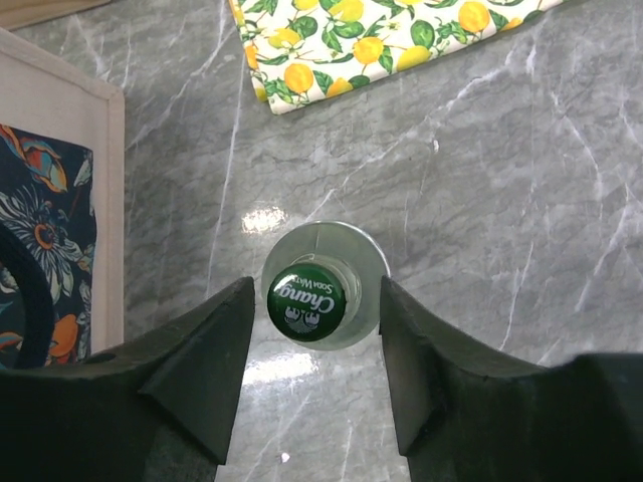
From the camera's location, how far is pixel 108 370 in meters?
0.064

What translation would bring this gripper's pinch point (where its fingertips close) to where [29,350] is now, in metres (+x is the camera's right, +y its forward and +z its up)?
(-0.141, 0.041, -0.036)

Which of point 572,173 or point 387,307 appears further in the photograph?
point 572,173

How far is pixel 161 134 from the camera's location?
316mm

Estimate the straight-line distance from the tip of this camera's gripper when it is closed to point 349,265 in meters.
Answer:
0.019

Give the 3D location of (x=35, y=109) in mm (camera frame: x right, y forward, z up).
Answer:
(-181, 240, 79)

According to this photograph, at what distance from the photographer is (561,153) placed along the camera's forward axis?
0.284 meters

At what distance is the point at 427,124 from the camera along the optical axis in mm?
294

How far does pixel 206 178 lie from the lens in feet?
1.022

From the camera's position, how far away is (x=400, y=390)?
0.358 ft

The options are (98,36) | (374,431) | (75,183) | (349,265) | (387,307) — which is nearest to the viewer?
(387,307)

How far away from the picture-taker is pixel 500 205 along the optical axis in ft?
0.945

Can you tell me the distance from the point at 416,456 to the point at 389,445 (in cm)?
23.2

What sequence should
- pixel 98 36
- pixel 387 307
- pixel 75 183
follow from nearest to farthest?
pixel 387 307 → pixel 75 183 → pixel 98 36

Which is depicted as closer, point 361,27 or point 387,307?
point 387,307

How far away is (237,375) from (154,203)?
0.764ft

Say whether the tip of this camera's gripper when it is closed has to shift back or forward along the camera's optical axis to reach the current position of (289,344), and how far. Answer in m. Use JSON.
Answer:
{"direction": "forward", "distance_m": 0.154}

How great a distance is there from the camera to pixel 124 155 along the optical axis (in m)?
0.319

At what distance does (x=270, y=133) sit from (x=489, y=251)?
0.616 feet

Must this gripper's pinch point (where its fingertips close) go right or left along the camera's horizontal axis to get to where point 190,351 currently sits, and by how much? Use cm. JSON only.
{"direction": "left", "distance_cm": 2.4}

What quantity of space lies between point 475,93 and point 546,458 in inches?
11.58

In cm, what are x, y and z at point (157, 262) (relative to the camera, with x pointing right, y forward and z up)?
(-13.8, 31.5, -1.9)

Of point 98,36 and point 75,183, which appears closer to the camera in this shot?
point 75,183

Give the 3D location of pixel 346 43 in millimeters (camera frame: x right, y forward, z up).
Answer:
(12, 284, 141)

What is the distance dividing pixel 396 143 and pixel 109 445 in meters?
0.272

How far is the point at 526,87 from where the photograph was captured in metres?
0.287

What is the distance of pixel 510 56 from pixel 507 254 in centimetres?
14.6
